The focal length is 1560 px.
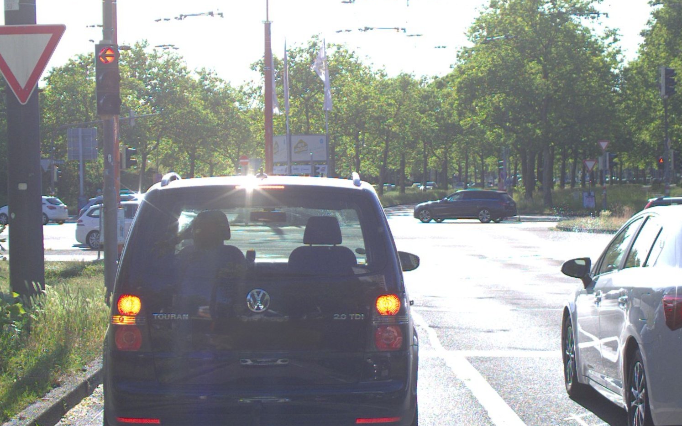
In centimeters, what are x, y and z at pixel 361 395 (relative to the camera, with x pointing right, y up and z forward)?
(10, -92, 794)

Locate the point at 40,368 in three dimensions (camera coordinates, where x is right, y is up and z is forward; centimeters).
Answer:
(-232, -120, 1205)

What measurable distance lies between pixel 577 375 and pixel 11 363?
14.3 ft

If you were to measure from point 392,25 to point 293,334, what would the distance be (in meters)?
29.0

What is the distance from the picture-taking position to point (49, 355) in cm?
1282

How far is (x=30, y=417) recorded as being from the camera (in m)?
9.72

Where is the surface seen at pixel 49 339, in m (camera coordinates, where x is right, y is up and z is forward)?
(-2.55, -1.10, 13.60)

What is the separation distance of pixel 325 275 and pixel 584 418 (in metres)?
3.56

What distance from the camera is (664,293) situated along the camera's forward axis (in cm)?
884

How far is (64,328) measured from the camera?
14.2 meters

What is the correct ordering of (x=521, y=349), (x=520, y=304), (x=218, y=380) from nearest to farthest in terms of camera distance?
(x=218, y=380), (x=521, y=349), (x=520, y=304)

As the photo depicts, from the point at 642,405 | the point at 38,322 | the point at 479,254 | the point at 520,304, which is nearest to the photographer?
the point at 642,405

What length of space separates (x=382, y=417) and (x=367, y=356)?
33cm

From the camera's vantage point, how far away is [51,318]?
1365 cm

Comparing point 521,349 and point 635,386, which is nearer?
point 635,386

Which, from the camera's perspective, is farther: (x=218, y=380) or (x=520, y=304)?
(x=520, y=304)

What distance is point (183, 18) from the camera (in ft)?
109

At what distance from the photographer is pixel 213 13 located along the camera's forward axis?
32734mm

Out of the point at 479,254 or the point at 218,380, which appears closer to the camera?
the point at 218,380

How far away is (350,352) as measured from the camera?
7970mm

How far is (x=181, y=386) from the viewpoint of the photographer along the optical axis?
26.2 feet

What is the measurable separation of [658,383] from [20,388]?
4511 millimetres

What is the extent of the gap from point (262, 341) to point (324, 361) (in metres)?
0.33
